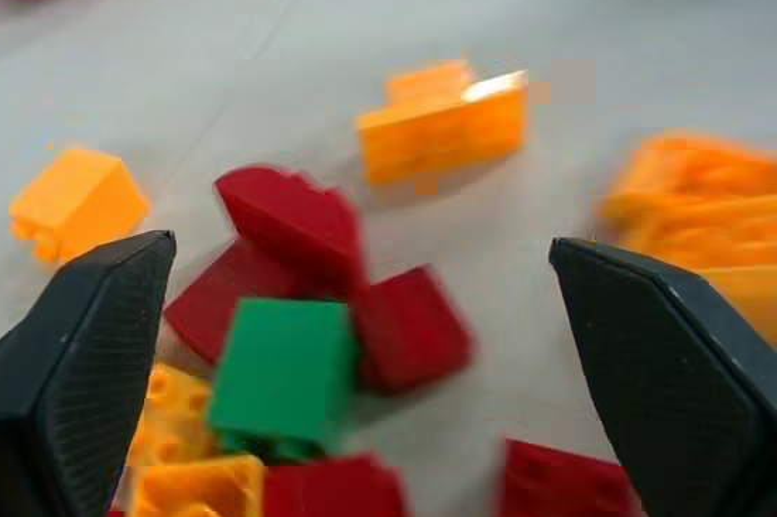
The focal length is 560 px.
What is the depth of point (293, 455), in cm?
13.3
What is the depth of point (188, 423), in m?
0.148
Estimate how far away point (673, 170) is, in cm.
16.8
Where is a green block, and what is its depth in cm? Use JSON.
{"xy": [284, 373], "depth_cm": 14.3}
